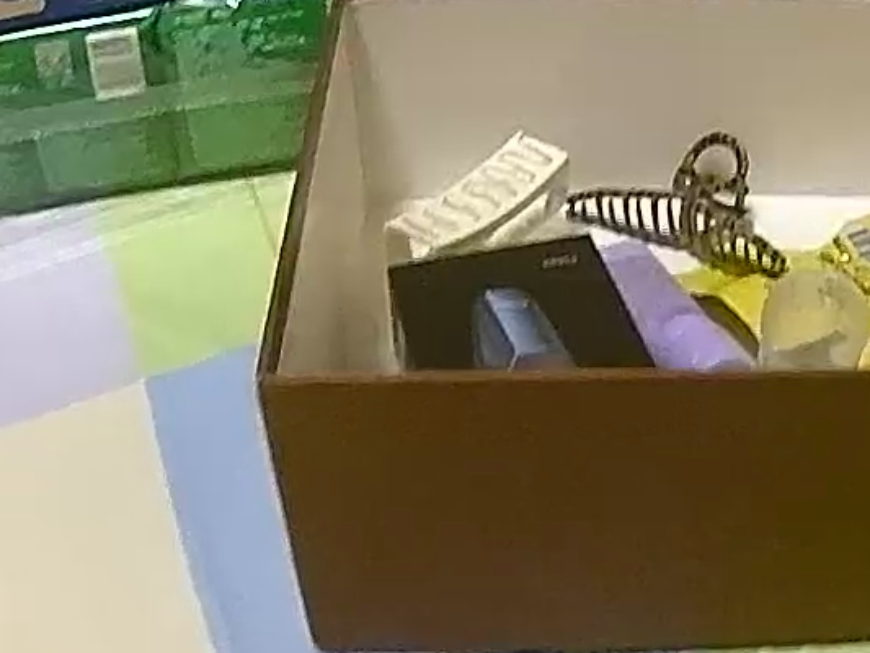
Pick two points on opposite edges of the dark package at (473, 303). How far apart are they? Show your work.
Real span ≈ 8.2 cm
Edge pixels: (394, 305), (622, 301)
Apparent span = √((622 - 394)² + (305 - 301)²) = 228 px
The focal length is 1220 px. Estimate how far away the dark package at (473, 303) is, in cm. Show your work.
Depth = focal length · real span / apparent span = 1220 · 8.2 / 228 = 43.9 cm
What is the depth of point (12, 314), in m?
0.51
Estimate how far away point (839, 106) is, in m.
0.51
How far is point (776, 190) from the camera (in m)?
0.55
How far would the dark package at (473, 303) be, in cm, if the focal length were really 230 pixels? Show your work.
Depth = focal length · real span / apparent span = 230 · 8.2 / 228 = 8.3 cm
